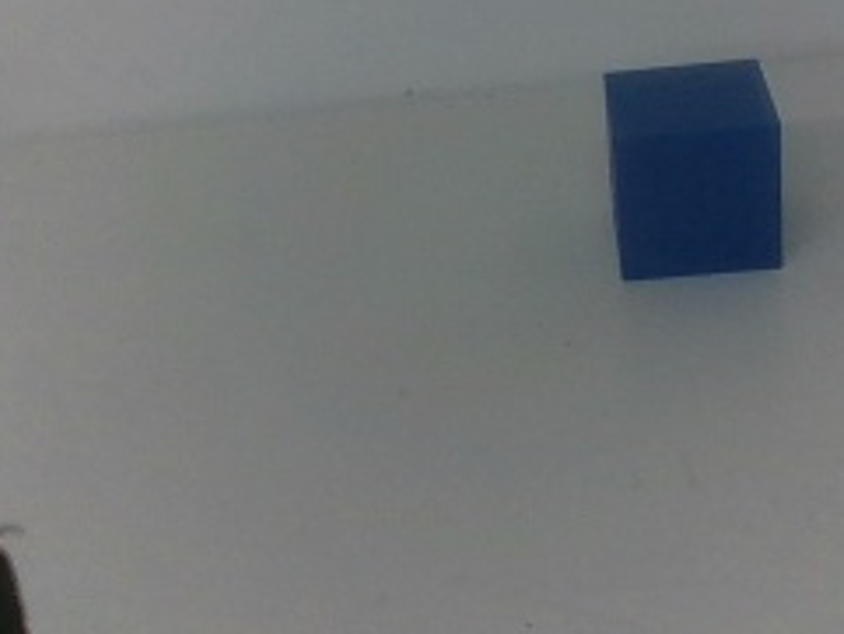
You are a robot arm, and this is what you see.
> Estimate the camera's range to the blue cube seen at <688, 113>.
49 centimetres.
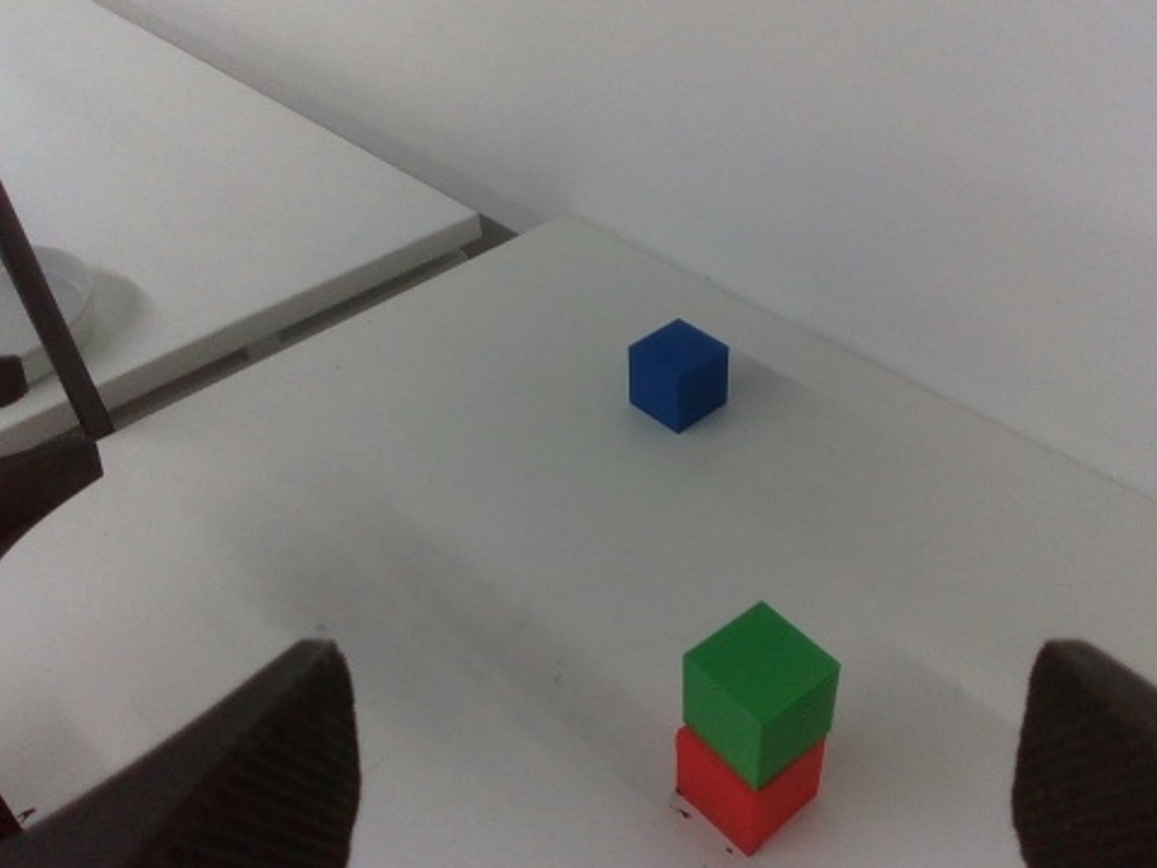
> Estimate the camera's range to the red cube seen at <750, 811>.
50 centimetres.
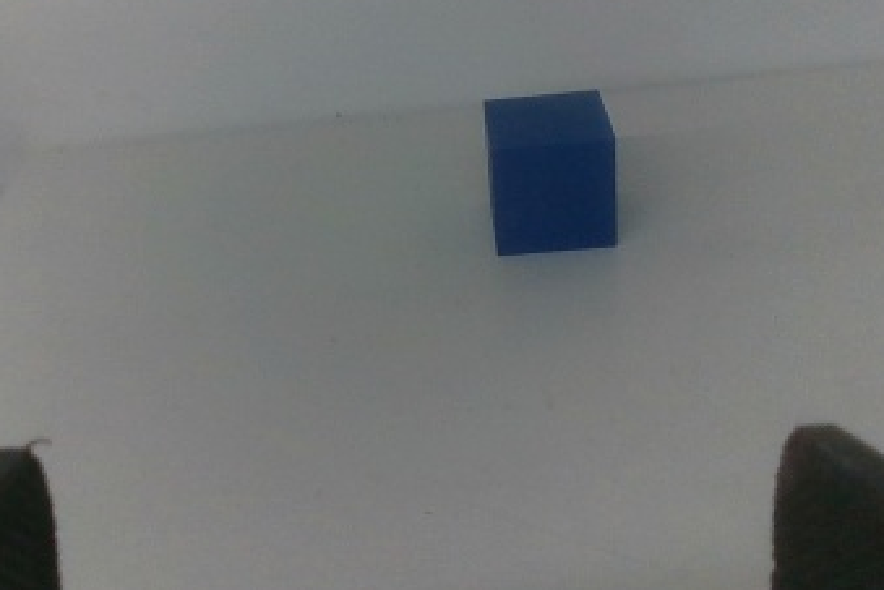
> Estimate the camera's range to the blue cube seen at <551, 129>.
49 centimetres.
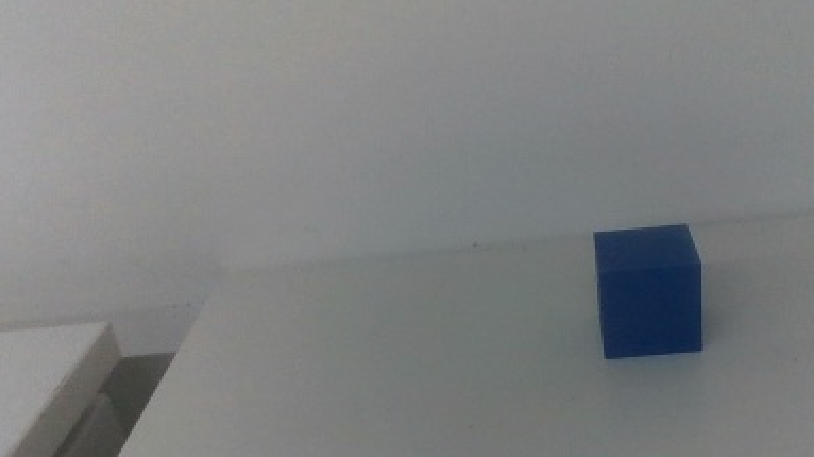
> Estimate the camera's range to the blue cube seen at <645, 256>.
49 centimetres.
